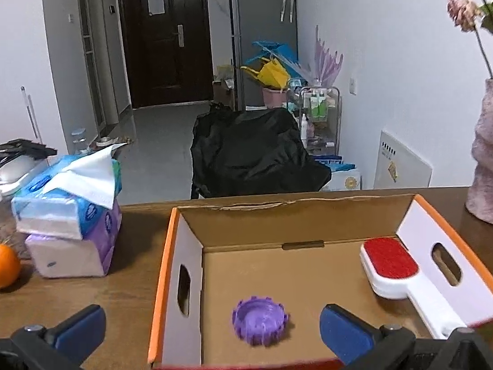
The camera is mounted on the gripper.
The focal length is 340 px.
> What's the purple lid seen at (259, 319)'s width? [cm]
5.4
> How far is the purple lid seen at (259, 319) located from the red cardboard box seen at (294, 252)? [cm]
13.7
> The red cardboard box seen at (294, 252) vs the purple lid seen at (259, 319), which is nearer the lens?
purple lid
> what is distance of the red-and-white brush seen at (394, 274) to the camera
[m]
0.298
